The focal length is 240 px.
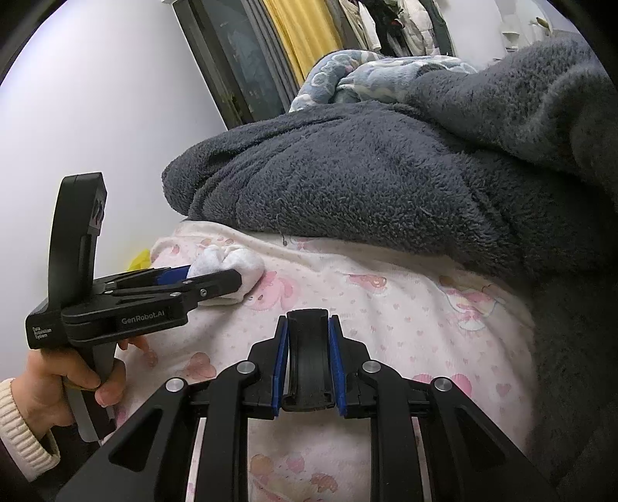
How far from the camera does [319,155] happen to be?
0.199m

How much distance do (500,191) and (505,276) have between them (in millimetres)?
55

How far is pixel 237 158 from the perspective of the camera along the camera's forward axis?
0.962 feet

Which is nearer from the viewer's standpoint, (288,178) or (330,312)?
(330,312)

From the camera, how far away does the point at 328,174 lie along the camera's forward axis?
0.584ft

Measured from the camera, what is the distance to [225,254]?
19.7 centimetres

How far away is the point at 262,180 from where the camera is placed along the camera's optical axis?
0.772 feet

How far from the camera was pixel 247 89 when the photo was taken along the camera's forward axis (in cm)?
185.5

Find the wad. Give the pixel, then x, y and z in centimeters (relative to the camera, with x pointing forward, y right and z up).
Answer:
(243,262), at (18.8, -5.3, -0.2)

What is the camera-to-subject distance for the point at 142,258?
1.037 metres

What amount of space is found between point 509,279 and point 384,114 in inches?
7.94

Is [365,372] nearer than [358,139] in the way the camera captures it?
Yes

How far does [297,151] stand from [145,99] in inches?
68.77

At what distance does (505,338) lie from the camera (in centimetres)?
10.0

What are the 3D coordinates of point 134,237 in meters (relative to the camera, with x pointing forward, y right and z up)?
(1.084, -0.994, 0.132)

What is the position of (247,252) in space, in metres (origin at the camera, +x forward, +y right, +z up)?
(0.199, -0.052, 0.007)

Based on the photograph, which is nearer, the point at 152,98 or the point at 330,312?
the point at 330,312

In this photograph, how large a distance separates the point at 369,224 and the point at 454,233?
0.196 ft
